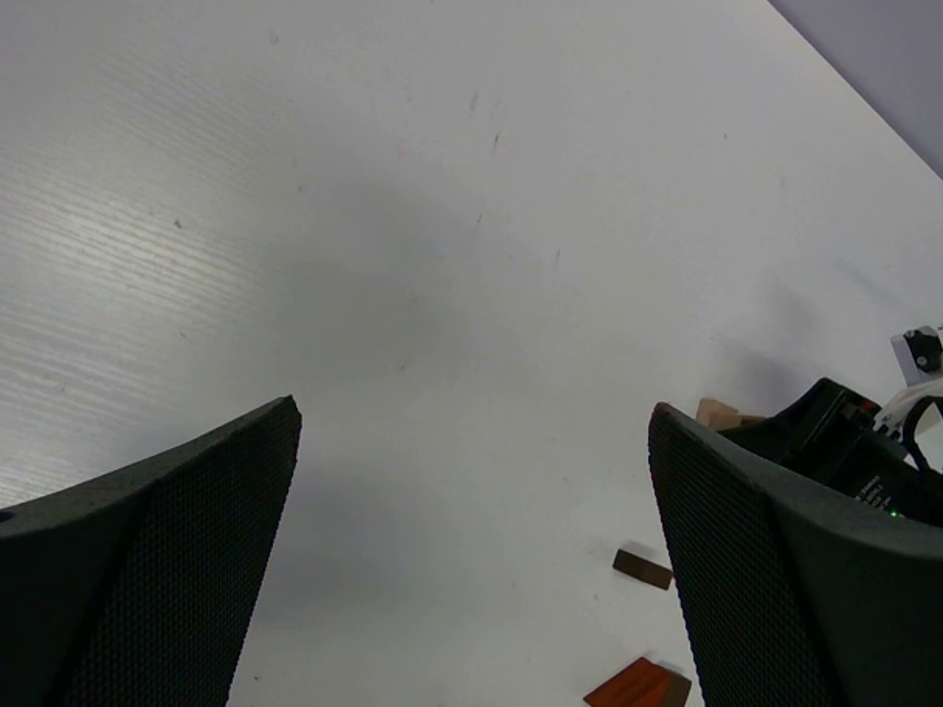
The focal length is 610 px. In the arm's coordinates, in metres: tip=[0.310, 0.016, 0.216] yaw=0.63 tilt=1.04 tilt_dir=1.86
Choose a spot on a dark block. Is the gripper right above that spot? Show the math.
Dark block: pixel (641, 566)
Spot straight below the gripper: (297, 393)
Error right in the image: about 0.251 m
Error up in the image: about -0.127 m
Image right, in the arm's axes = (cos(yaw), sin(yaw)) = (cos(0.63), sin(0.63)) = (0.808, 0.589)
Image up, in the arm's axes = (-sin(yaw), cos(yaw)) = (-0.589, 0.808)
Move = error right * image right + error up * image up = 0.251 * (0.808, 0.589) + (-0.127) * (-0.589, 0.808) = (0.278, 0.045) m
Goal = tip + move = (0.310, 0.016) + (0.278, 0.045) = (0.588, 0.061) m
Distance to move = sqrt(0.278^2 + 0.045^2) = 0.282 m
Lined up (within 0.02 m)? 0.282 >= 0.02, so no
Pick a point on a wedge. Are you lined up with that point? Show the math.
Wedge: pixel (636, 686)
Spot straight below the gripper: (297, 393)
Error right in the image: about 0.241 m
Error up in the image: about -0.209 m
Image right, in the arm's axes = (cos(yaw), sin(yaw)) = (cos(0.63), sin(0.63)) = (0.808, 0.589)
Image up, in the arm's axes = (-sin(yaw), cos(yaw)) = (-0.589, 0.808)
Move = error right * image right + error up * image up = 0.241 * (0.808, 0.589) + (-0.209) * (-0.589, 0.808) = (0.318, -0.027) m
Goal = tip + move = (0.310, 0.016) + (0.318, -0.027) = (0.628, -0.011) m
Distance to move = sqrt(0.318^2 + (-0.027)^2) = 0.319 m
Lined up (within 0.02 m)? 0.319 >= 0.02, so no
